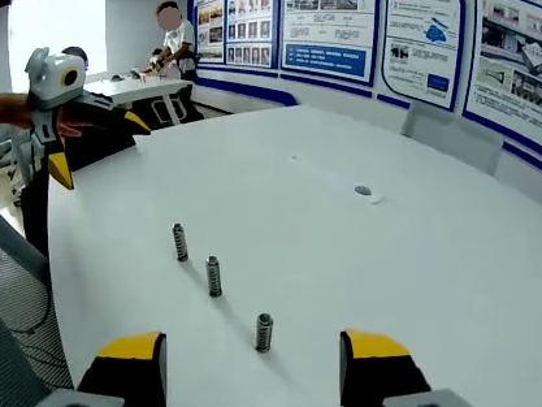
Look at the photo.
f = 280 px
Input: Work out how far the spot at x=341, y=64 is from the camera's viewpoint. Use centimetres. Digits only.
Output: 232.4
Input: Kindly provide the distance between the spot at x=341, y=64 and the spot at x=78, y=18. Use centimetres. Digits only.
Output: 406.2
Input: Can you tell how far the spot at x=345, y=234 is from the camera, in centimetres? Digits only.
Output: 44.1
Input: Is the camera closer to the spot at x=78, y=18 than to the spot at x=105, y=155? Reply YES or NO.
Output: NO
